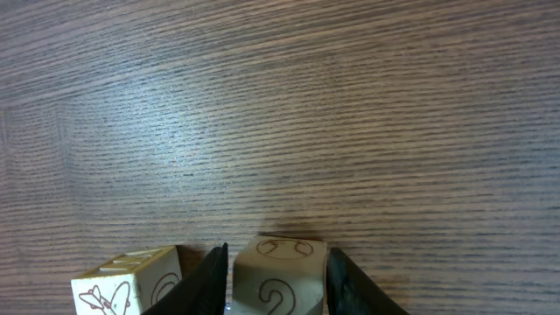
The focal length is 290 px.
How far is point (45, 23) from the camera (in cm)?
13.8
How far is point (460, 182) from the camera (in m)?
0.106
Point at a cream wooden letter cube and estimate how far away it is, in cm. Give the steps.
Location: (278, 266)
Opposite edges: (233, 274), (324, 278)
Size in pixels = sqrt((324 - 233)^2 + (278 - 274)^2) = 91 px
Actual size ≈ 2.8 cm
Depth = focal length * actual size / size in pixels = 290 * 2.8 / 91 = 8.9 cm
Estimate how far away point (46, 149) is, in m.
0.142
